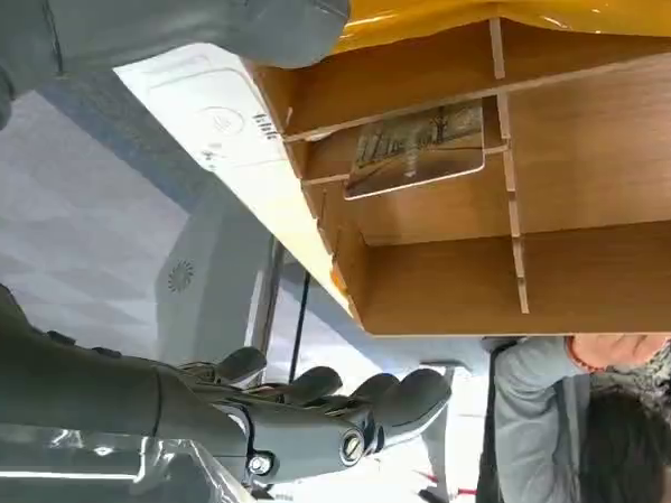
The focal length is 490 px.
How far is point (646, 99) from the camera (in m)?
0.219
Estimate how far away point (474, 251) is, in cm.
31.3
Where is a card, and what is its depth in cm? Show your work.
Position in the image: (418, 147)
Endpoints: (353, 163), (481, 134)
Apparent size = sqrt((481 - 353)^2 + (163 - 134)^2) = 131 px
Physical size ≈ 5.6 cm
Depth = focal length * physical size / apparent size = 490 * 5.6 / 131 = 20.9 cm
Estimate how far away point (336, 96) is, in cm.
23.3
